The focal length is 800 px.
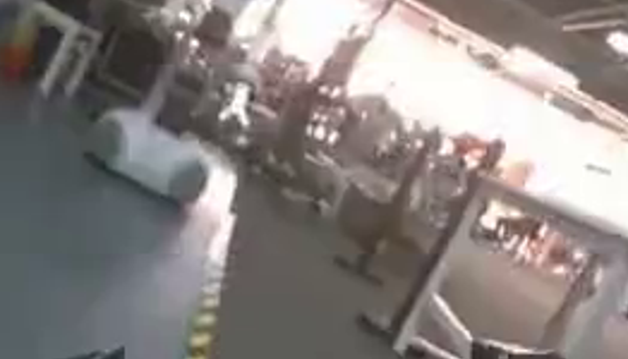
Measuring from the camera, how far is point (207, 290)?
2.710 m

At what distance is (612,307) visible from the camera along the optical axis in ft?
6.127

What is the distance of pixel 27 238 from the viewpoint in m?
2.279

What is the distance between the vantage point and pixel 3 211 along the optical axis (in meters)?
2.405

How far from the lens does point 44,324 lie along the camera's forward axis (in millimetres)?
1751

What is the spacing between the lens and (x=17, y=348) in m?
1.572

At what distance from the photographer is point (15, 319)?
1691 mm
